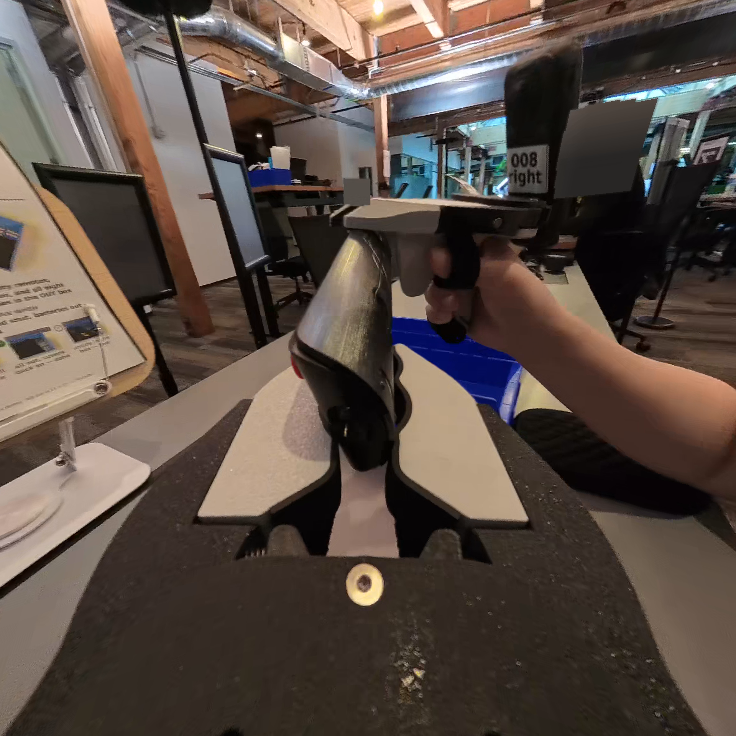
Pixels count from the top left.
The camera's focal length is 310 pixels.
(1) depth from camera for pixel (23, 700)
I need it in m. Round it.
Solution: 0.21m.
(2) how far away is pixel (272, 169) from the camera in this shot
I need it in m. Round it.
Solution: I'd say 2.08m.
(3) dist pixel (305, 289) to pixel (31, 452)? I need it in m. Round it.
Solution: Just about 3.40m.
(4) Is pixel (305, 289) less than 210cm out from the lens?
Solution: no
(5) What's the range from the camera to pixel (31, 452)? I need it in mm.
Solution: 1596mm from the camera.
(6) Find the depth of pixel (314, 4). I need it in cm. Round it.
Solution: Approximately 375cm.
